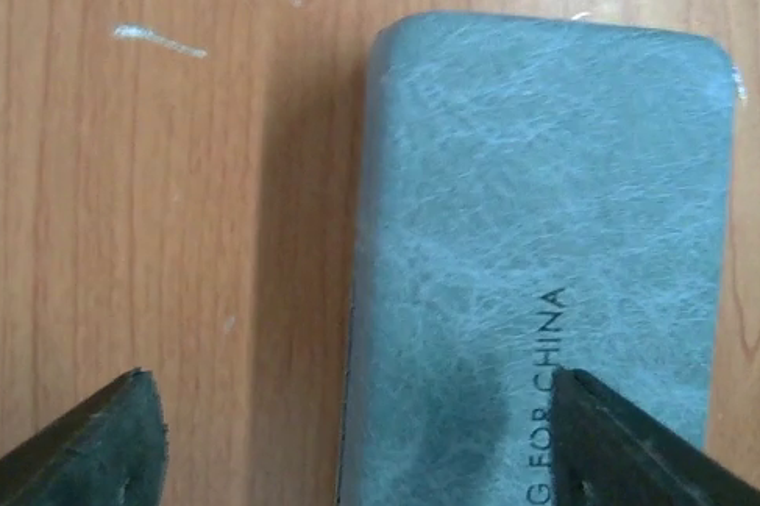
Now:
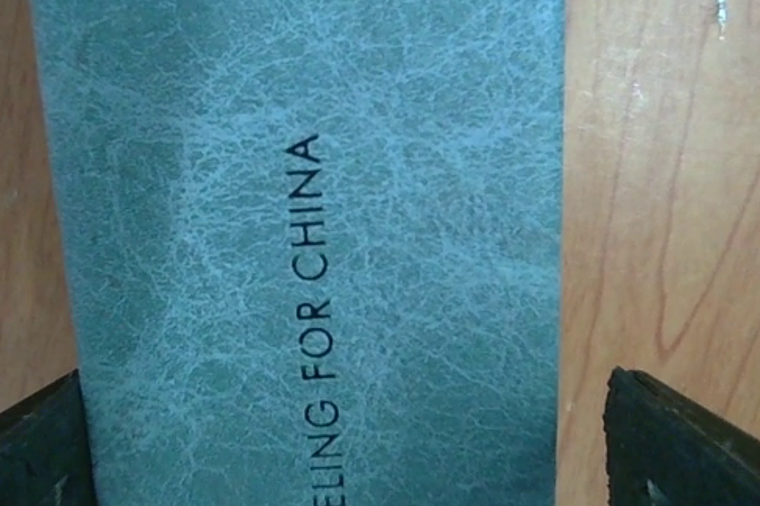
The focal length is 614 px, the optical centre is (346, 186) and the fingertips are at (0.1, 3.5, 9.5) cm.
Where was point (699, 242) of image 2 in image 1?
[759, 261]
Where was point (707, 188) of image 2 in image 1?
[757, 218]
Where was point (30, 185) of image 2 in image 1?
[245, 310]
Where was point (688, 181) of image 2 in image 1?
[743, 215]
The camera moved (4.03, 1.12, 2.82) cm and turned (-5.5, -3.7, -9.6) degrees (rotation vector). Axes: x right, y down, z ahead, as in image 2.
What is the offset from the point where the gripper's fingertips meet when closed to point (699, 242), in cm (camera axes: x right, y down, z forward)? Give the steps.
In image 1: (759, 261)
Lens distortion: small
With the camera's turn undone = (759, 261) rotated by (5.5, 3.7, 9.6) degrees = (799, 277)
Shift in x = 799 - 699 = 100 px
Pixels from centre = 799 - 346 = 453 px
Depth = (focal length × move right - pixels from centre × move ahead) / shift = (614 × 4.03 - 453 × 2.82) / 100 = (2474.42 - 1277.46) / 100 = 1196.96 / 100 = 12.0 cm
Right of the camera = (x - centre x) × depth / focal length = (699 - 346) × 12.0 / 614 = 6.9 cm
Down from the camera = (y - centre y) × depth / focal length = (242 - 186) × 12.0 / 614 = 1.1 cm
Offset = (right, down, depth) - fingertips = (6.9, 1.1, 12.0) - (0.1, 3.5, 9.5) = (6.8, -2.4, 2.5) cm
If I closed now, would that point be between the fingertips? no
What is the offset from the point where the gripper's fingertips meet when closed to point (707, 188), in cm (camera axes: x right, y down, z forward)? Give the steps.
In image 1: (757, 218)
Lens distortion: small
With the camera's turn undone = (757, 218) rotated by (5.5, 3.7, 9.6) degrees = (807, 234)
Shift in x = 807 - 707 = 100 px
Pixels from centre = 807 - 346 = 461 px
Depth = (focal length × move right - pixels from centre × move ahead) / shift = (614 × 4.03 - 461 × 2.82) / 100 = (2474.42 - 1300.02) / 100 = 1174.4 / 100 = 11.7 cm
Right of the camera = (x - centre x) × depth / focal length = (707 - 346) × 11.7 / 614 = 6.9 cm
Down from the camera = (y - centre y) × depth / focal length = (188 - 186) × 11.7 / 614 = 0.0 cm
Offset = (right, down, depth) - fingertips = (6.9, 0.0, 11.7) - (0.1, 3.5, 9.5) = (6.8, -3.5, 2.2) cm
If I closed now, would that point be between the fingertips? no
